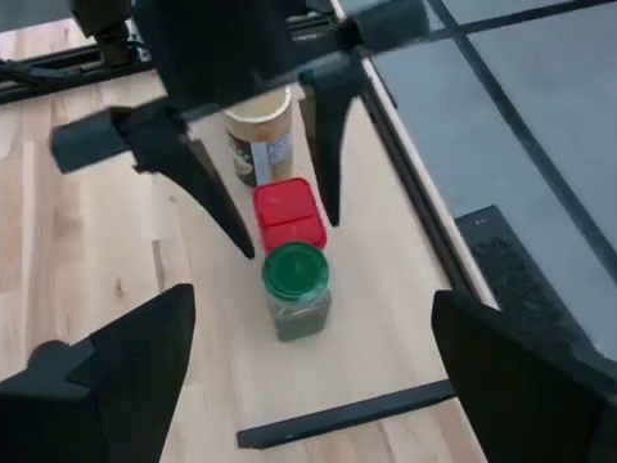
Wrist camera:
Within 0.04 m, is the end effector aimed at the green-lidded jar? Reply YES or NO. NO
